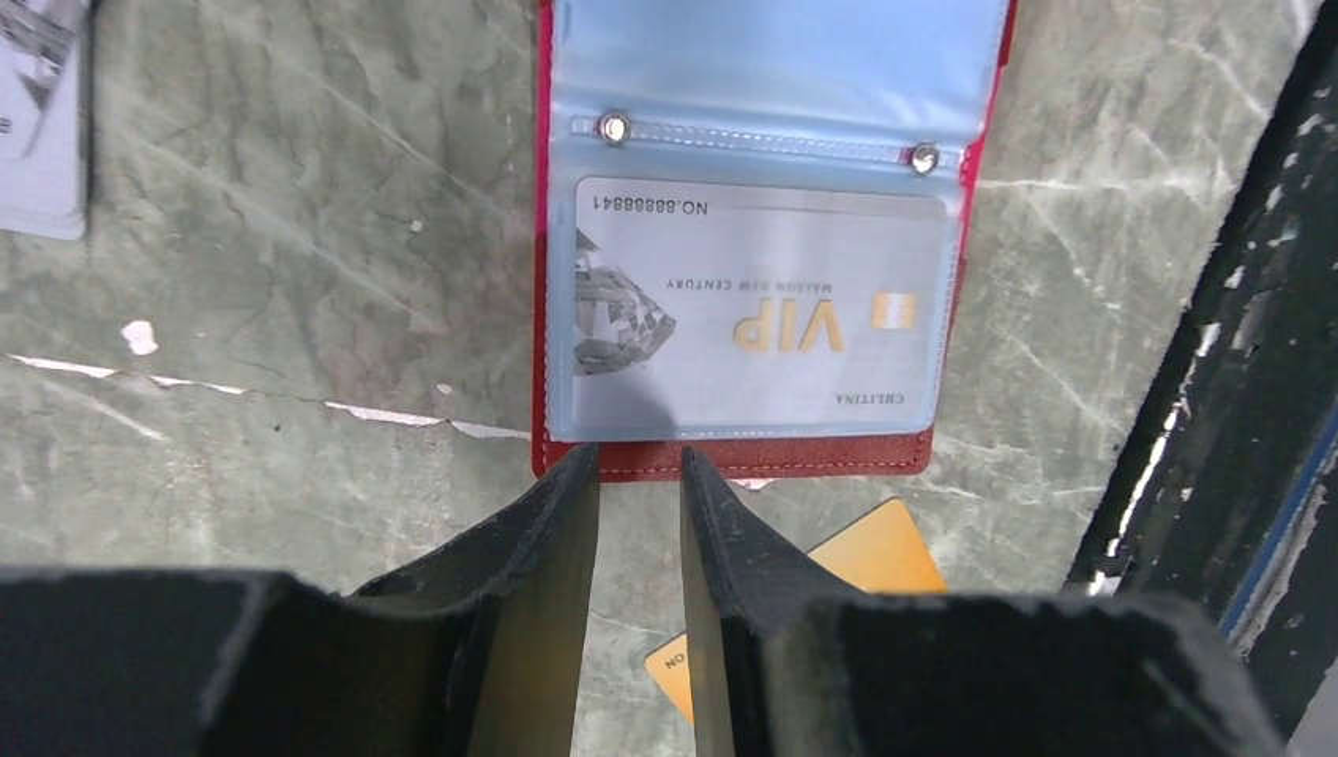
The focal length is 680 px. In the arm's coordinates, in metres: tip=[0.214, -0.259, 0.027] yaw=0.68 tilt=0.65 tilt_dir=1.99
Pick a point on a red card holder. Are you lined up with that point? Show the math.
Red card holder: at (838, 456)
Spot straight below the gripper: (633, 447)
Gap right in the picture ≈ 0.053 m
Gap up in the picture ≈ -0.007 m
Picture right, in the arm's axes = (cos(yaw), sin(yaw)) = (cos(0.68), sin(0.68)) = (0.778, 0.629)
Picture up, in the arm's axes = (-sin(yaw), cos(yaw)) = (-0.629, 0.778)
Move = gap right · picture right + gap up · picture up = 0.053 · (0.778, 0.629) + (-0.007) · (-0.629, 0.778) = (0.046, 0.028) m
New position = tip + move = (0.214, -0.259) + (0.046, 0.028) = (0.260, -0.231) m
Length of the move = √(0.046² + 0.028²) = 0.054 m
Lined up (within 0.02 m)? 0.054 ≥ 0.02, so no
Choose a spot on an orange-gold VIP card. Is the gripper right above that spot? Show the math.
Orange-gold VIP card: at (876, 555)
Spot straight below the gripper: (633, 447)
Gap right in the picture ≈ 0.072 m
Gap up in the picture ≈ -0.043 m
Picture right, in the arm's axes = (cos(yaw), sin(yaw)) = (cos(0.68), sin(0.68)) = (0.778, 0.629)
Picture up, in the arm's axes = (-sin(yaw), cos(yaw)) = (-0.629, 0.778)
Move = gap right · picture right + gap up · picture up = 0.072 · (0.778, 0.629) + (-0.043) · (-0.629, 0.778) = (0.083, 0.012) m
New position = tip + move = (0.214, -0.259) + (0.083, 0.012) = (0.297, -0.247) m
Length of the move = √(0.083² + 0.012²) = 0.084 m
Lined up (within 0.02 m)? 0.084 ≥ 0.02, so no
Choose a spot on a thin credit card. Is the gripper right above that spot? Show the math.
Thin credit card: at (764, 295)
Spot straight below the gripper: (633, 447)
Gap right in the picture ≈ 0.030 m
Gap up in the picture ≈ 0.035 m
Picture right, in the arm's axes = (cos(yaw), sin(yaw)) = (cos(0.68), sin(0.68)) = (0.778, 0.629)
Picture up, in the arm's axes = (-sin(yaw), cos(yaw)) = (-0.629, 0.778)
Move = gap right · picture right + gap up · picture up = 0.030 · (0.778, 0.629) + 0.035 · (-0.629, 0.778) = (0.001, 0.046) m
New position = tip + move = (0.214, -0.259) + (0.001, 0.046) = (0.215, -0.213) m
Length of the move = √(0.001² + 0.046²) = 0.046 m
Lined up (within 0.02 m)? 0.046 ≥ 0.02, so no
